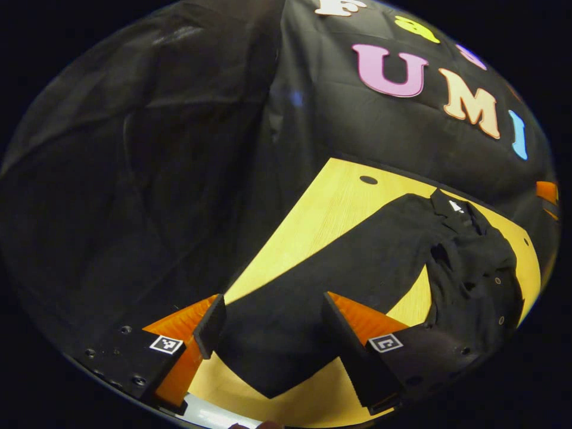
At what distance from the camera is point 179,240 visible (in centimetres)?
36.6

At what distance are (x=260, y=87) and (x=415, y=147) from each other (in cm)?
66.6

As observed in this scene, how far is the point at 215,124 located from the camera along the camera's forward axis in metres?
0.394

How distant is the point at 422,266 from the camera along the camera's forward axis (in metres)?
0.212

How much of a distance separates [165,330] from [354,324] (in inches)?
4.25

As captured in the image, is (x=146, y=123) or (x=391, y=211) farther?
(x=391, y=211)

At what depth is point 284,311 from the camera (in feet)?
0.526

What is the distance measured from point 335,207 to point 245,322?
25.9 cm

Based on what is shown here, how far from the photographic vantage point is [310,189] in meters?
0.384

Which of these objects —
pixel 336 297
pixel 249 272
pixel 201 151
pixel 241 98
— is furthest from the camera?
pixel 241 98

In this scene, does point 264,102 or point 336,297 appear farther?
point 264,102

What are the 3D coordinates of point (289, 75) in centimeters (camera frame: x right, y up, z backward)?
(3.1, 69.8, -62.1)

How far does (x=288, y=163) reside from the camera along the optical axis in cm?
85.6

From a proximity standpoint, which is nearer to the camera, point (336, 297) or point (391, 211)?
point (336, 297)

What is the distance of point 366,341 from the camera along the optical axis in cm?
6.7

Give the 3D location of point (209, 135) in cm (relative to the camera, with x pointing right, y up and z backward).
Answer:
(-17.8, 21.4, -38.6)

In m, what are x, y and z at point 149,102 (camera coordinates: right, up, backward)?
(-0.229, 0.221, -0.203)

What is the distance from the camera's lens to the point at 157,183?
11.15 inches

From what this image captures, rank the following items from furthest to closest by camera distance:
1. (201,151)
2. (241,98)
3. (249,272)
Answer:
(241,98), (201,151), (249,272)

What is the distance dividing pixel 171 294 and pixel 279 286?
0.332 metres

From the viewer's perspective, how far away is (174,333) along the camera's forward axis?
69mm

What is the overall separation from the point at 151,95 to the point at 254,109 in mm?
418

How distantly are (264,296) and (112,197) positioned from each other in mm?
278
